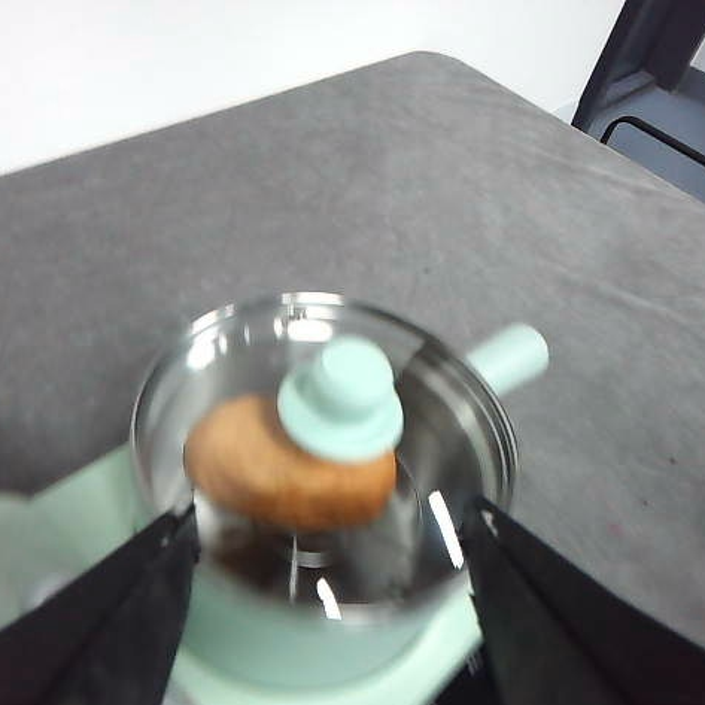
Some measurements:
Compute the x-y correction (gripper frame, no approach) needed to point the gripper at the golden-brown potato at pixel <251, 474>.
Move 3.3 cm to the left and 6.8 cm down.
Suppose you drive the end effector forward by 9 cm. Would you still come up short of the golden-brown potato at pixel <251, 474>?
Yes.
